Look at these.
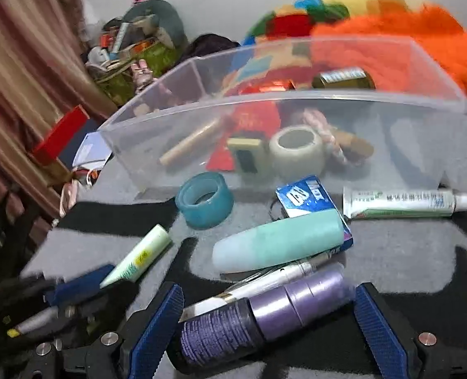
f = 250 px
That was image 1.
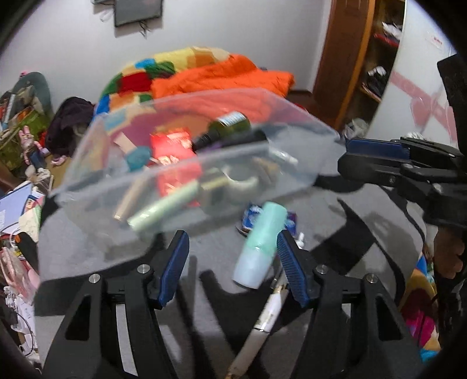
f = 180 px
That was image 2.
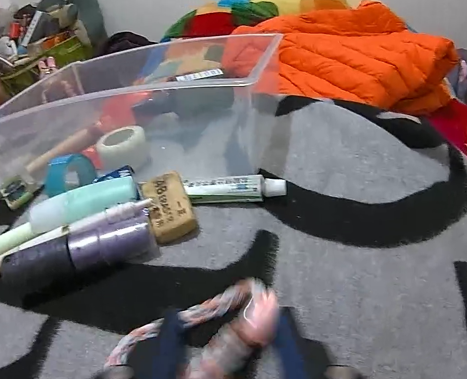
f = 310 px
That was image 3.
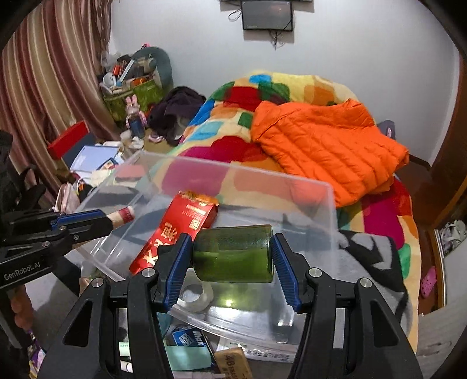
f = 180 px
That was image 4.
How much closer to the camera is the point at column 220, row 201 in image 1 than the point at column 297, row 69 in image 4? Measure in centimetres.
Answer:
100.5 cm.
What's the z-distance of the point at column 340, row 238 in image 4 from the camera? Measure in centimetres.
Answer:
18.9 cm.
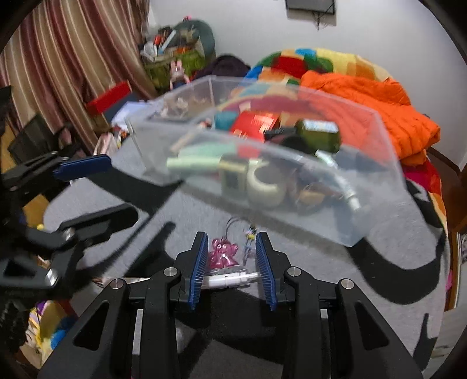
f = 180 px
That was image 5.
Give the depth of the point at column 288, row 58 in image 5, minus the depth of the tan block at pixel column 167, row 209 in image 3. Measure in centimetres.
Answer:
42.6 cm.
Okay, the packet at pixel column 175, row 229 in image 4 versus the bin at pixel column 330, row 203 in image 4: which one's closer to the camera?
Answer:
The bin.
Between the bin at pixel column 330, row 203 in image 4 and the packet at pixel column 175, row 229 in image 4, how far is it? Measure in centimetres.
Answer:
17.4 cm.
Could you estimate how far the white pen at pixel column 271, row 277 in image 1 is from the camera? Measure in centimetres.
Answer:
12.0 cm.
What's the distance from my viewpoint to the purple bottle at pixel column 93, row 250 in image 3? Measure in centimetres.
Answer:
14.1 cm.
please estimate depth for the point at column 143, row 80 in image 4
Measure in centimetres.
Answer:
129.6 cm.
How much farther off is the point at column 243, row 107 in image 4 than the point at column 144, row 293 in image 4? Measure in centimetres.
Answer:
59.3 cm.
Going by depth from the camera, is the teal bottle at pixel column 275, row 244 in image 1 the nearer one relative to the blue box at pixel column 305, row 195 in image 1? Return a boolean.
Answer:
True
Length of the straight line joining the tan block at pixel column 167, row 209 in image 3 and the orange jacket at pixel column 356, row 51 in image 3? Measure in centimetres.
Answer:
46.2 cm.
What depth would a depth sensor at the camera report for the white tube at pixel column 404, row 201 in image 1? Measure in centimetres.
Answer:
12.3 cm.
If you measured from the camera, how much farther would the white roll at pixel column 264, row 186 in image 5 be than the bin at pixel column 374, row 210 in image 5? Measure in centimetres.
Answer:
4.4 cm.
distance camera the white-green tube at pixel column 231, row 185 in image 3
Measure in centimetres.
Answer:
17.7 cm.
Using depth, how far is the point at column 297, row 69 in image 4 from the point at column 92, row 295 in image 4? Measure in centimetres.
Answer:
170.0 cm.
